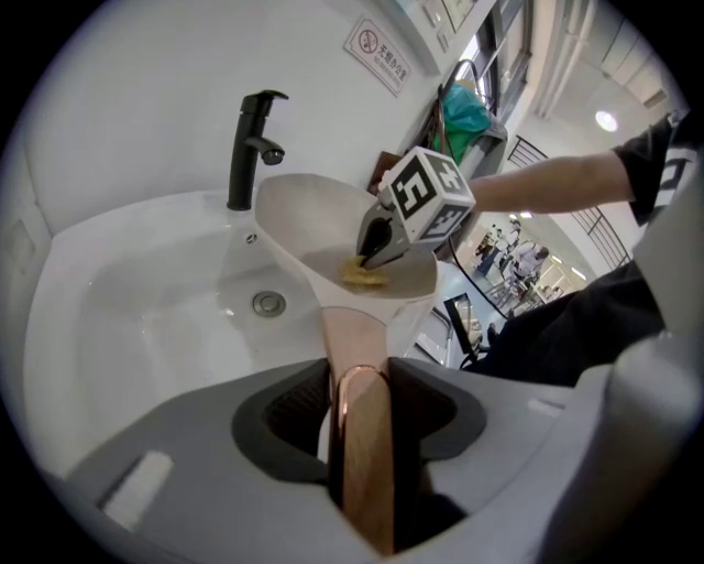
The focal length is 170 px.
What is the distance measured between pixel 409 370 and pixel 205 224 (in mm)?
308

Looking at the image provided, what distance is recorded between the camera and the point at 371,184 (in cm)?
56.9

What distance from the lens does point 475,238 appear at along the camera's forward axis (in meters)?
2.453

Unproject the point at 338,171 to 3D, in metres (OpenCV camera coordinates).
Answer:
(-0.045, -0.331, 0.451)

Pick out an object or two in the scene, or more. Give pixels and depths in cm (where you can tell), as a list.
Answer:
- drain (268, 303): 28.3 cm
- pan (330, 237)

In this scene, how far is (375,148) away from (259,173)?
1.271 ft

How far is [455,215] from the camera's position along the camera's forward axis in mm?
157

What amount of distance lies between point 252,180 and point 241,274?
170mm

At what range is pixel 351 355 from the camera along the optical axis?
0.300 ft

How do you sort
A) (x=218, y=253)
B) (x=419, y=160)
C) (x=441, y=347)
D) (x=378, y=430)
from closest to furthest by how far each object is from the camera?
(x=378, y=430) → (x=419, y=160) → (x=218, y=253) → (x=441, y=347)

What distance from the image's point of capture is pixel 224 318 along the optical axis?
0.748 feet

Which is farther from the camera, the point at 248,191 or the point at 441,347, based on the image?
the point at 441,347

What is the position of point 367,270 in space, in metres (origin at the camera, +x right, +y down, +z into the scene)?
(0.026, -0.017, 0.286)

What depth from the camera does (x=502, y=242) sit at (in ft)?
8.213

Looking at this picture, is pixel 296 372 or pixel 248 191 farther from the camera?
pixel 248 191

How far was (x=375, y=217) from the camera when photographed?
0.247 m

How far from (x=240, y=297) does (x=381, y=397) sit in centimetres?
28.6

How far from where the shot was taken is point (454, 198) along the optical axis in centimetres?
13.3
